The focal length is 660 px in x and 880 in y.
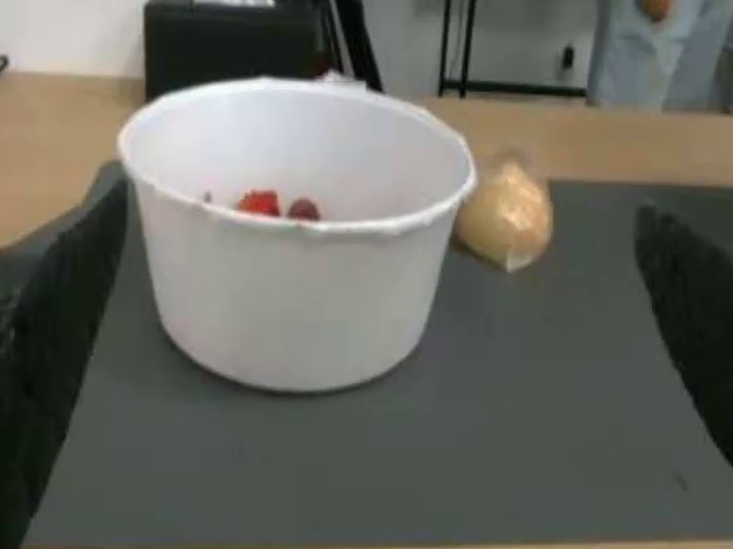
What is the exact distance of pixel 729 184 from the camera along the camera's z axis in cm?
75.7

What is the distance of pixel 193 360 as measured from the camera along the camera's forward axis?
0.419 meters

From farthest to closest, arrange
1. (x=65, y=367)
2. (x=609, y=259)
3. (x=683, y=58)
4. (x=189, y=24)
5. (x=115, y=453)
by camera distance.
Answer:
1. (x=683, y=58)
2. (x=189, y=24)
3. (x=609, y=259)
4. (x=115, y=453)
5. (x=65, y=367)

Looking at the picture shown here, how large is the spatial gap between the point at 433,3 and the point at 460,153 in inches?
104.42

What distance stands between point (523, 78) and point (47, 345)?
3.209 metres

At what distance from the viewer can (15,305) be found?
0.087m

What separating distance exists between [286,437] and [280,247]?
0.086 meters

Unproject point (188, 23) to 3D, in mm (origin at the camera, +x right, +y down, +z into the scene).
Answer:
(-205, -217, 731)

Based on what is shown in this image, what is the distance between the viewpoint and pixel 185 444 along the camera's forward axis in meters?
0.366

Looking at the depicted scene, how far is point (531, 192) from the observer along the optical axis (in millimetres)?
543

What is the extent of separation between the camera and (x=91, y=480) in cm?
34.2

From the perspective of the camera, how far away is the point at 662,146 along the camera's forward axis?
0.840m

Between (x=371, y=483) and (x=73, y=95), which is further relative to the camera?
(x=73, y=95)

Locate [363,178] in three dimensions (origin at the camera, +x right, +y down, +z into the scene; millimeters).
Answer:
(-3, -59, 529)

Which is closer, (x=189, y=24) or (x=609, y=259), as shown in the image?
(x=609, y=259)

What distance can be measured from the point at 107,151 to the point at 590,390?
1.626 feet

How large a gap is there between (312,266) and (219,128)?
0.657 feet

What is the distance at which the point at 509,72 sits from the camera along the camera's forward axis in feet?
10.200

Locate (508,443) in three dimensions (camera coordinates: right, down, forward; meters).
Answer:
(0.081, 0.072, 0.387)

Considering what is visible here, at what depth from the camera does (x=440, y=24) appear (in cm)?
298.8

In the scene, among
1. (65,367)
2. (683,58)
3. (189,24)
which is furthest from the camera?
(683,58)

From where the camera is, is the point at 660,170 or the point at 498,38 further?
the point at 498,38

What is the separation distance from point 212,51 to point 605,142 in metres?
0.488
